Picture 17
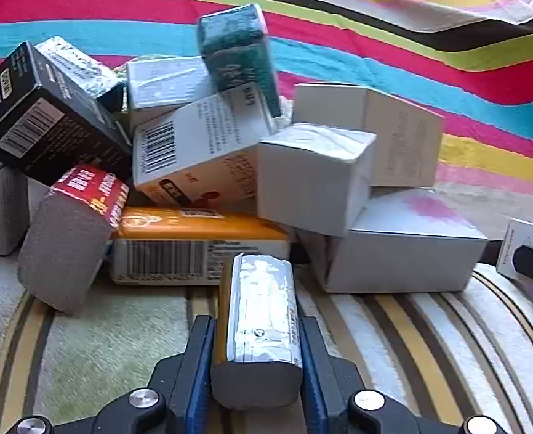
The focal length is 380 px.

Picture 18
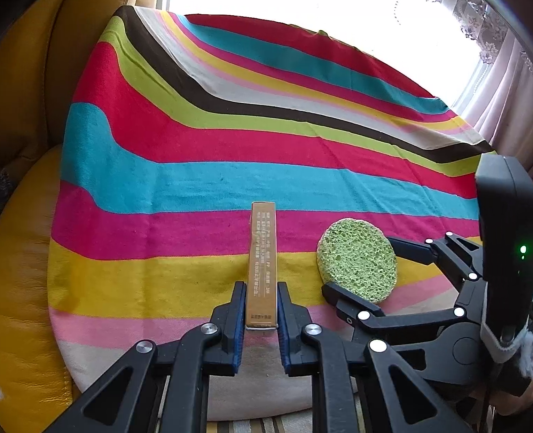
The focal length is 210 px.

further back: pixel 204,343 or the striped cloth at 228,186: striped cloth at 228,186
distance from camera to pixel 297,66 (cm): 40.7
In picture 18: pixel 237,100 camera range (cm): 30.5
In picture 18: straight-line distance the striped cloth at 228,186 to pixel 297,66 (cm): 40.0
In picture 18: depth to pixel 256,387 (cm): 10.6
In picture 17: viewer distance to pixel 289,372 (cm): 9.3
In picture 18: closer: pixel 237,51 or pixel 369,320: pixel 369,320
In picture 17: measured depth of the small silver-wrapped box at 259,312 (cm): 10.6
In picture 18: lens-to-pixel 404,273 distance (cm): 18.3
